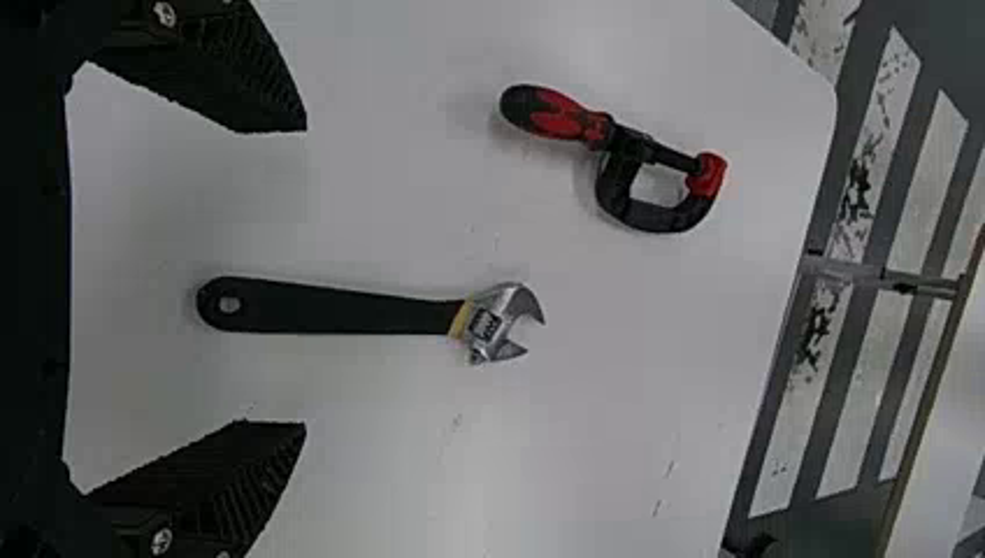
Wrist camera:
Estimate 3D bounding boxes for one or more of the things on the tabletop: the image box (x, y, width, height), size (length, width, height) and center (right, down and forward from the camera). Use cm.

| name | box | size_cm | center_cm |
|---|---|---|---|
| red black c-clamp | [499, 84, 228, 149] | [19.8, 6.1, 3.7] | [8.0, -6.9, 32.6] |

